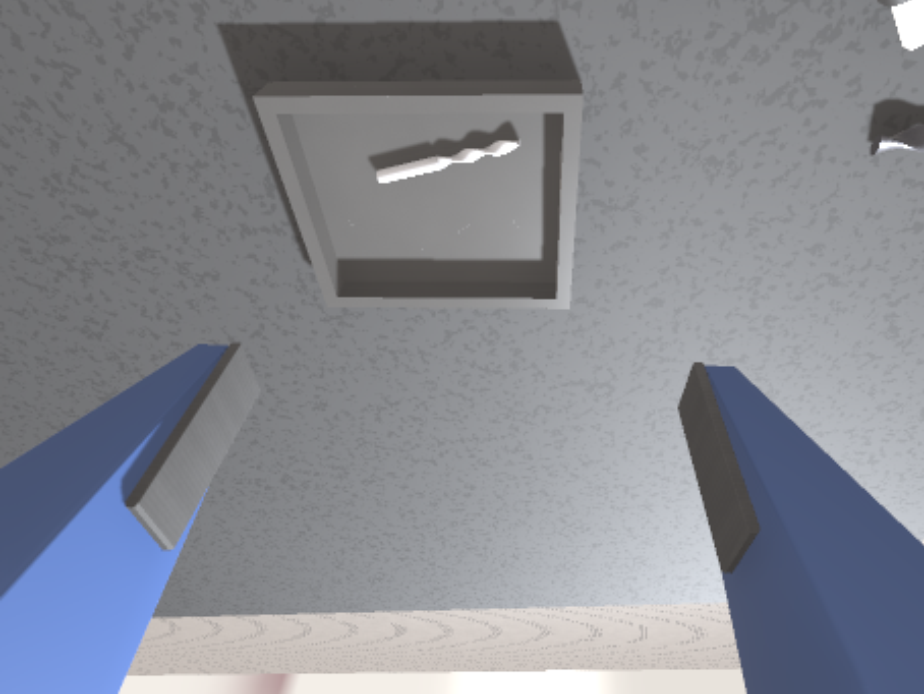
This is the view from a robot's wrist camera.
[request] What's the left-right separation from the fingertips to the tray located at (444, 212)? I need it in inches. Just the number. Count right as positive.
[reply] -1.0
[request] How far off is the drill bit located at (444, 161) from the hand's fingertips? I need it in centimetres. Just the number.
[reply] 12.3
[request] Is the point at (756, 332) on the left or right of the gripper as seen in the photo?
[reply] right
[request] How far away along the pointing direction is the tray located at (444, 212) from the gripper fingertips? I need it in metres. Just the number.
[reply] 0.127
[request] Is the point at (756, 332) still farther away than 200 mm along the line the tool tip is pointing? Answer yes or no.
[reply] no
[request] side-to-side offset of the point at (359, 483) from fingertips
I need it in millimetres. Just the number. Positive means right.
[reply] -115
